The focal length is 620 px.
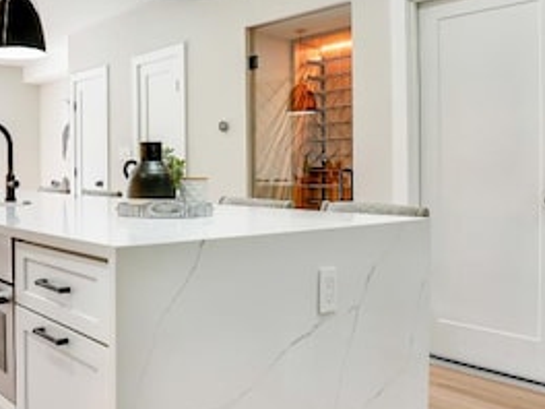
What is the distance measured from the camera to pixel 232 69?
188 inches

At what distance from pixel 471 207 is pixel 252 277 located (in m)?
2.38

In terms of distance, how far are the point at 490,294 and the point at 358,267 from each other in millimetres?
1962

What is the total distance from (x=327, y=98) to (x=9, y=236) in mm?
4470

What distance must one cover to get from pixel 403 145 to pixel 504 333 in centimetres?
111

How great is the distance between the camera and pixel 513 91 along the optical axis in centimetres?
350

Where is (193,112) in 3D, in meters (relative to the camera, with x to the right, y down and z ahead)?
(-0.67, -0.76, 5.10)

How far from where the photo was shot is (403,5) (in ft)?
12.3

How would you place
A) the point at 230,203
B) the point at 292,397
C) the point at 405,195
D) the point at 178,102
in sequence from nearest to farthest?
the point at 292,397, the point at 230,203, the point at 405,195, the point at 178,102

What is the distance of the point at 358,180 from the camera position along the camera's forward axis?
4.05 meters

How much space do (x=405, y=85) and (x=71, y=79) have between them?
13.6ft

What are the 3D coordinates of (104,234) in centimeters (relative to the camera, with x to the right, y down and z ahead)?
(-41, 7, 146)

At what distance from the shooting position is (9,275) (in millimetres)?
1667

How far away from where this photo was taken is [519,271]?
352 cm

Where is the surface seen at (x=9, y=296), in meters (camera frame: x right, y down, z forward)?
(-0.75, 0.27, 1.65)

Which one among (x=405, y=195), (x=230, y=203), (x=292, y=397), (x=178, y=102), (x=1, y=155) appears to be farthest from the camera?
(x=1, y=155)

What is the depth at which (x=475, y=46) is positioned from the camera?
361cm

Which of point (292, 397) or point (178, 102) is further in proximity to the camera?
point (178, 102)

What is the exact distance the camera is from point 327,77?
5.77 m

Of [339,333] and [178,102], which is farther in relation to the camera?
[178,102]

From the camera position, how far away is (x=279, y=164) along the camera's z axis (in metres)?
5.22

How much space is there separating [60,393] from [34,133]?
8.03 meters

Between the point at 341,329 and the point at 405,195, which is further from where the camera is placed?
the point at 405,195
